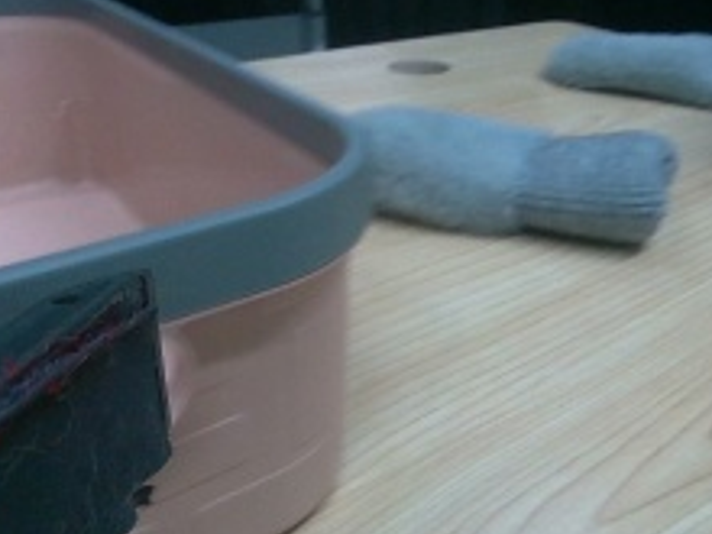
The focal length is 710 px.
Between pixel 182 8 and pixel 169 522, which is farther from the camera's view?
pixel 182 8

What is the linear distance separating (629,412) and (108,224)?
0.229 m

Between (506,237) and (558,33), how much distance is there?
1.494 feet

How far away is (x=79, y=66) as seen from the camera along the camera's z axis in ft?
1.064

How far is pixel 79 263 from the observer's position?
0.094 metres

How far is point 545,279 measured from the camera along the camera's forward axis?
0.889 feet

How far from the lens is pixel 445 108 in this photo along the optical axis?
0.469 m

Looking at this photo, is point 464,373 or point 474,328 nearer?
point 464,373

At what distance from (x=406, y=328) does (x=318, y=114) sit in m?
0.104

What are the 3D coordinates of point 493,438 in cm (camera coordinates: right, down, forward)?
(3.9, 4.9, 19.6)

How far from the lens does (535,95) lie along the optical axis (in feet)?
1.619

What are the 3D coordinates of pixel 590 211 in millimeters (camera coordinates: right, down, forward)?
(99, -23, 286)

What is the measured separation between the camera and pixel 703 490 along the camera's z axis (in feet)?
0.571

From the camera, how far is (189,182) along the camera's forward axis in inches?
9.80

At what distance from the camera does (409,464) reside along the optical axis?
7.43 inches

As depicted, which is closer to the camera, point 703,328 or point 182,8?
point 703,328

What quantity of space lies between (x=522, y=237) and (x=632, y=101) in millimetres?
241

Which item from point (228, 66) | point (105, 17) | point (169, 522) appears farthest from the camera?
point (105, 17)

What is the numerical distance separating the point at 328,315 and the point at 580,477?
87 millimetres

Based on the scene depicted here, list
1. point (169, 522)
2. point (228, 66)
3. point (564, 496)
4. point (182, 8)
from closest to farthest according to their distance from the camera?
point (169, 522), point (564, 496), point (228, 66), point (182, 8)

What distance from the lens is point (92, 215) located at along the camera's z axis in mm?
327

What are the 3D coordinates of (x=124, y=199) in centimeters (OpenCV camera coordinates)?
(-10.2, -3.0, 32.8)

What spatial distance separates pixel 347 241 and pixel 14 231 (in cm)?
23.2
